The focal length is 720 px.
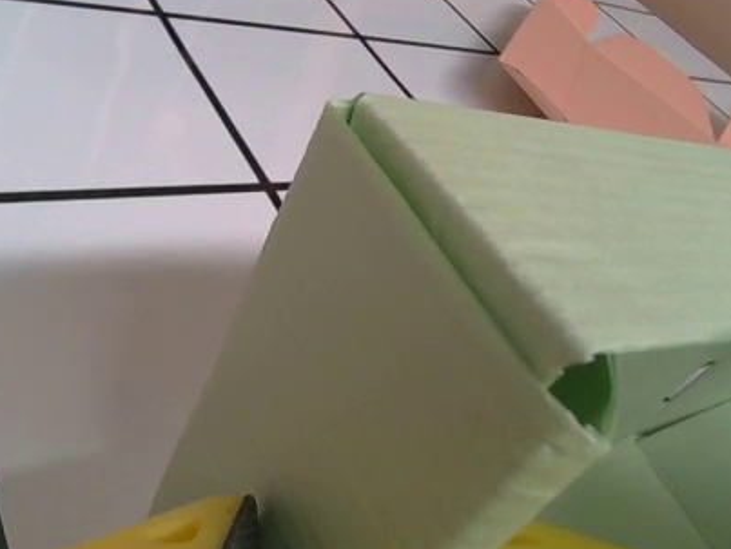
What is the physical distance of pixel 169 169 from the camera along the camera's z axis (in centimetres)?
21.2

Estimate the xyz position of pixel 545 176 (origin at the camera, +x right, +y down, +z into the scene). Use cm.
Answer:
(1.8, -1.0, 7.4)

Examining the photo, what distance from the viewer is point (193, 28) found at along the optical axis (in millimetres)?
276

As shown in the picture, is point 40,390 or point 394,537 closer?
point 394,537

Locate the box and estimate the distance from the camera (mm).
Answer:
(521, 245), 62 mm

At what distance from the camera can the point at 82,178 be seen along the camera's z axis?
0.194 m

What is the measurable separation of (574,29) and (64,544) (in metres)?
0.410

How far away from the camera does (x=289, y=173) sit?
237 mm

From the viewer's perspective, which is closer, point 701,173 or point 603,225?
point 603,225

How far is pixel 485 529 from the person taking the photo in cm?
6.2

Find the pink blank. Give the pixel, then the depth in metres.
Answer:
(610,75), 0.426 metres

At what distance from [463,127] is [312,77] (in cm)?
22.5

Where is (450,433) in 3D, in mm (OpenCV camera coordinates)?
(7, 14, 63)

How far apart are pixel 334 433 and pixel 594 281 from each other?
0.032 metres

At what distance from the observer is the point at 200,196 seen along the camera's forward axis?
21.0cm

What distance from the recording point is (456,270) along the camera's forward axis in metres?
0.063

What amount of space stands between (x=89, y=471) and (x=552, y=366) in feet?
0.370

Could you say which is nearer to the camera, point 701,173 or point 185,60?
point 701,173

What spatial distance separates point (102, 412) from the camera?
14.9cm
